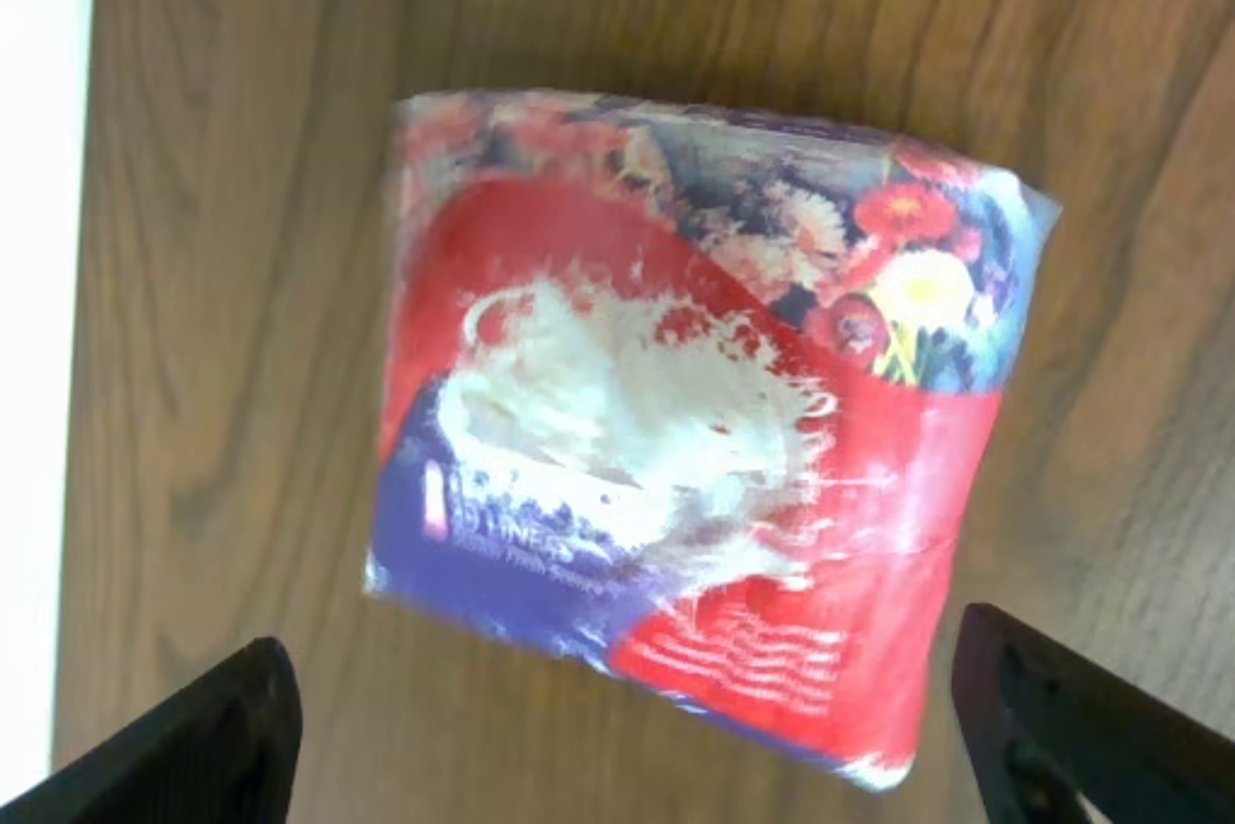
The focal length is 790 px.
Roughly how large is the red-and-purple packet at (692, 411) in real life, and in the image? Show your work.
Real span ≈ 12.0 cm
Opposite edges: (394, 333), (970, 484)
Span in pixels = √((970 − 394)² + (484 − 333)²) = 595 px
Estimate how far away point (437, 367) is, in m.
0.168
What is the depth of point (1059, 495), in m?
0.180
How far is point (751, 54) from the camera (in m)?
0.193
